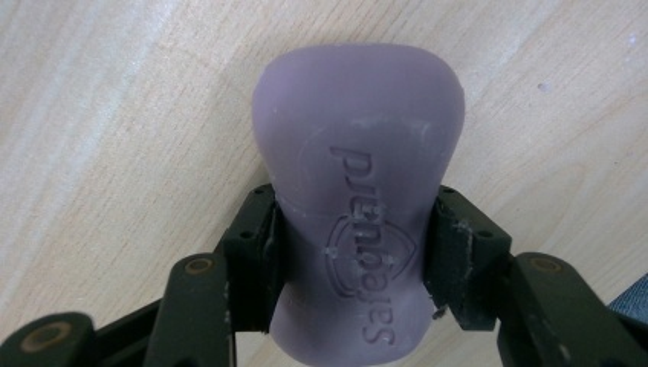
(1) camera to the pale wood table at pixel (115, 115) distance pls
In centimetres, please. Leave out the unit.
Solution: 9.5
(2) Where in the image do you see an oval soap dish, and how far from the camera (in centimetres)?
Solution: no oval soap dish in this image
